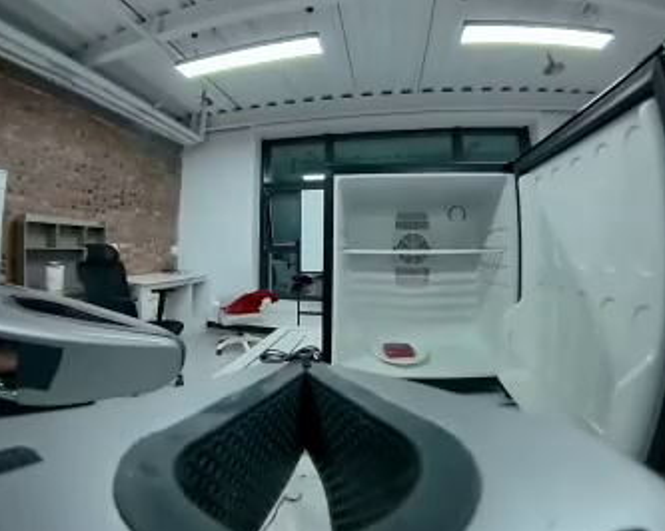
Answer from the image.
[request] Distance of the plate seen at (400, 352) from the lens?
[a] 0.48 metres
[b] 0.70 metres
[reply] b
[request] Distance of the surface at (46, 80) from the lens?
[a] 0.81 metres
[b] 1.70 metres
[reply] b
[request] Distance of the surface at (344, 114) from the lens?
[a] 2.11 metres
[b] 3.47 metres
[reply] b
